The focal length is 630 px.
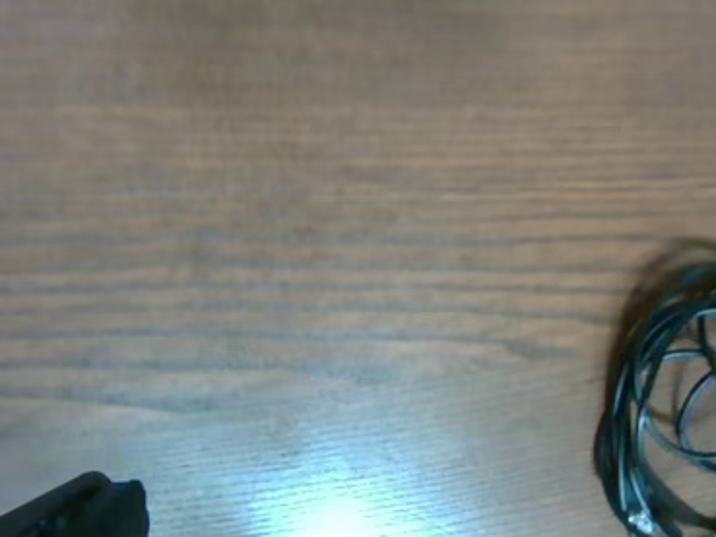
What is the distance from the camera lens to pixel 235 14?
29.7 cm

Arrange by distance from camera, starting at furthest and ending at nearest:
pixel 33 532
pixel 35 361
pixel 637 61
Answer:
pixel 637 61 > pixel 35 361 > pixel 33 532

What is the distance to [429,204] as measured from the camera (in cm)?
31.4

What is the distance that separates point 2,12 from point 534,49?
0.24m

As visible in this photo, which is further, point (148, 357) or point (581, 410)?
point (581, 410)

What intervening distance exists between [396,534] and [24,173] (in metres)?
0.24

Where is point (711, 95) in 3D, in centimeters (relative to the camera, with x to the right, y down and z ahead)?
(19.8, -9.7, 33.3)

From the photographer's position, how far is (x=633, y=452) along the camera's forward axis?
31.8cm

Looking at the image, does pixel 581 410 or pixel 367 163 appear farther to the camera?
pixel 581 410

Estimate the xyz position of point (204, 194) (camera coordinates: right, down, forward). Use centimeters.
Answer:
(-6.8, -3.3, 29.9)

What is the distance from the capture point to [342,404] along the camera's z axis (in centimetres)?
31.3

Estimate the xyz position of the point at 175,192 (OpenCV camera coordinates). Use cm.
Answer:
(-8.1, -3.4, 29.7)

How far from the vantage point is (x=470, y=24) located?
312 millimetres

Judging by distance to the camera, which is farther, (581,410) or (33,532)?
(581,410)

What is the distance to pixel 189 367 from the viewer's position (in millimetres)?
302

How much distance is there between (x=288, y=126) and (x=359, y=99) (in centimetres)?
3.7

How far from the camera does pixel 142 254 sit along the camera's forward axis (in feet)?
0.97

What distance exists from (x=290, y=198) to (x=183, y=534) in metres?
0.17

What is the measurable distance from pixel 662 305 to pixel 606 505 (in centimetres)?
11.7

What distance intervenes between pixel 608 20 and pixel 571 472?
24.5cm

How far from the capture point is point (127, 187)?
0.29 m

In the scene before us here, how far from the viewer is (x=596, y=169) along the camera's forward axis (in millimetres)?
326

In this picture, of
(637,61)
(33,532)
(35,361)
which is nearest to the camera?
(33,532)
